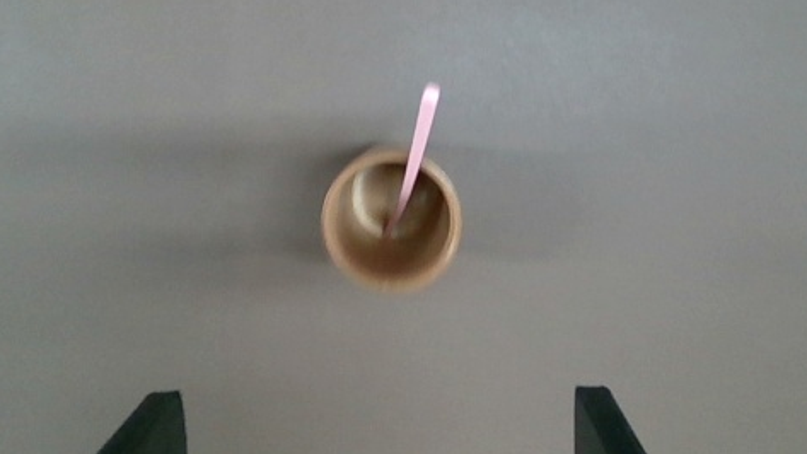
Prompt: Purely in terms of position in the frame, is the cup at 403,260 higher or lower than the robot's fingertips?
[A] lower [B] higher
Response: B

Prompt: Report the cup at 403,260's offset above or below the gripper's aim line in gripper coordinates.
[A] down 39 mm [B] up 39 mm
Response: A

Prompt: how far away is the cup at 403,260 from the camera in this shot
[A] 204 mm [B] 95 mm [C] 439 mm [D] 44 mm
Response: C

